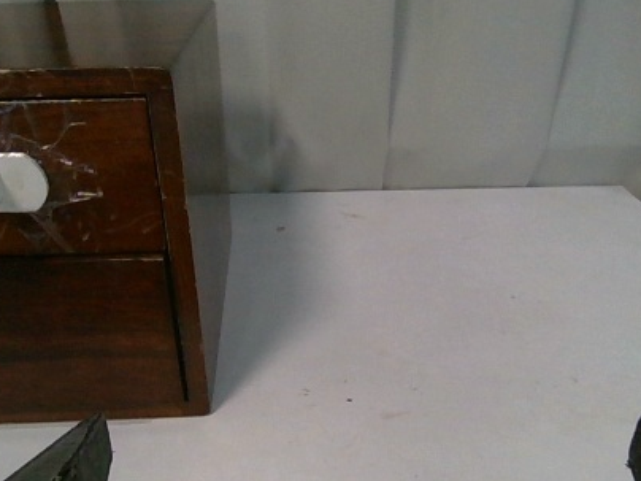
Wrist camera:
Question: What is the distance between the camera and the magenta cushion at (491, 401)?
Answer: I'd need a view that shows the magenta cushion, and this one doesn't.

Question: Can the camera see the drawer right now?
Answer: yes

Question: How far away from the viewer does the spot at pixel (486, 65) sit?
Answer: The spot at pixel (486, 65) sits about 62.7cm away.

